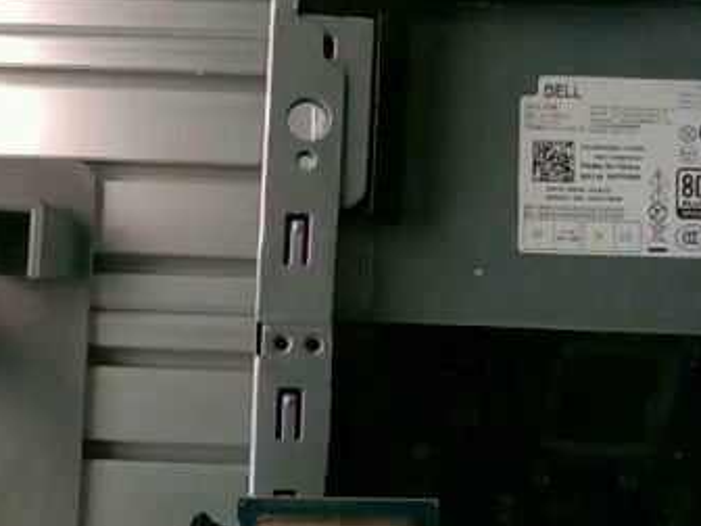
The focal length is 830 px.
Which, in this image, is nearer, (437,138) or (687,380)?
(437,138)

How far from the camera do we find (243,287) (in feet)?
1.156

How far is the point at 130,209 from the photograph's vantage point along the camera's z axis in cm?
34.9

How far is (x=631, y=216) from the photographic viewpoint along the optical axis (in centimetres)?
20.1

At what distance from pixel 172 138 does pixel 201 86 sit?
0.026 metres

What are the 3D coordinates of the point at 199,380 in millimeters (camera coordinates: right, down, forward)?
(-65, 50, 351)

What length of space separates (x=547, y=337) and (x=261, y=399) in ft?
0.566

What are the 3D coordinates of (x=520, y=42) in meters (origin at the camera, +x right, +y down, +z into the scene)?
(0.040, -0.053, 0.199)

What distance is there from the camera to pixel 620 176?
0.659 ft

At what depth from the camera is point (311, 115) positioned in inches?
7.20

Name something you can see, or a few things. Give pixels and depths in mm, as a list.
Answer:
- power-supply box (457,203): 198 mm

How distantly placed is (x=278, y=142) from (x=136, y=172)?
18.6cm

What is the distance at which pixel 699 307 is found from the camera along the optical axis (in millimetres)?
202

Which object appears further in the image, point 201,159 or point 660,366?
point 201,159

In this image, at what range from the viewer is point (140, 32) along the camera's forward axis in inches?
13.77

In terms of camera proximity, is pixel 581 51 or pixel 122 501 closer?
pixel 581 51

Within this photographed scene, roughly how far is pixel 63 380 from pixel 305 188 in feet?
0.677

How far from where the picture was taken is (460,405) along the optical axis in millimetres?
335
